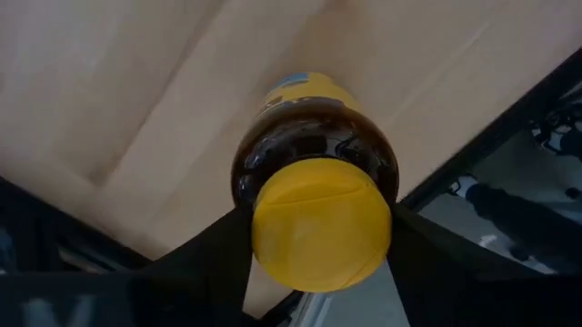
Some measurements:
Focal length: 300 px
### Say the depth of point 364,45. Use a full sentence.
The camera is separated from point 364,45 by 197 mm.

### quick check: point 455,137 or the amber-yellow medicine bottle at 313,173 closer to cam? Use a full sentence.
Between point 455,137 and the amber-yellow medicine bottle at 313,173, the lens is nearest to the amber-yellow medicine bottle at 313,173.

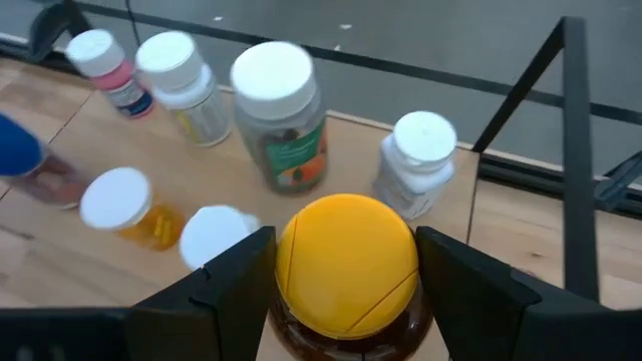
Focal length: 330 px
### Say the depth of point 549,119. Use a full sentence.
The camera is separated from point 549,119 by 1359 mm.

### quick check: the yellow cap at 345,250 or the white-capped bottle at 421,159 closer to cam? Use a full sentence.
Between the yellow cap at 345,250 and the white-capped bottle at 421,159, the lens is nearest to the yellow cap.

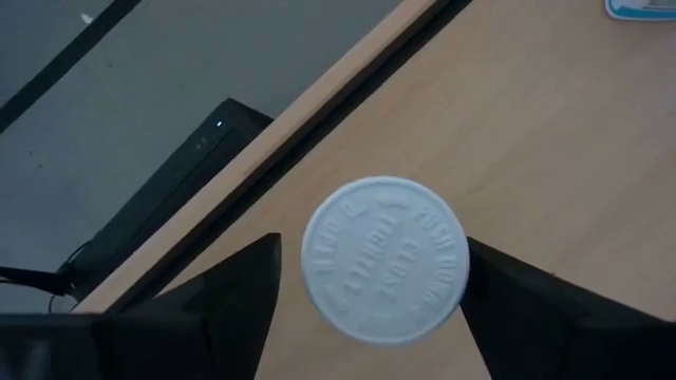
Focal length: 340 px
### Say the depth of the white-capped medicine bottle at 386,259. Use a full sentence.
The camera is separated from the white-capped medicine bottle at 386,259 by 80 mm.

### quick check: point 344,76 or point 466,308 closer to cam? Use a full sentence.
Between point 344,76 and point 466,308, the lens is nearest to point 466,308.

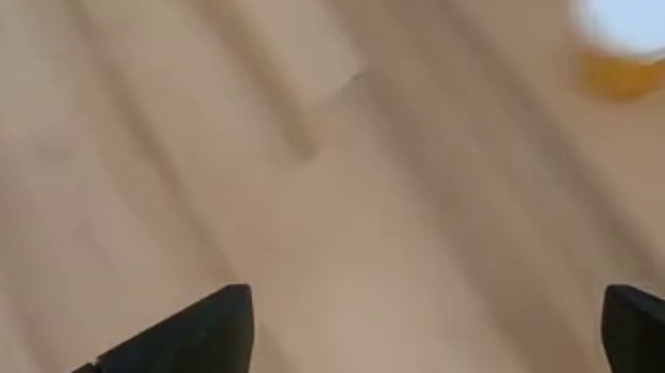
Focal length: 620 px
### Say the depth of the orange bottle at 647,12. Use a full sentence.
The camera is separated from the orange bottle at 647,12 by 212 mm.

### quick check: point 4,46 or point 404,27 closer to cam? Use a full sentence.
Between point 4,46 and point 404,27, the lens is nearest to point 404,27.

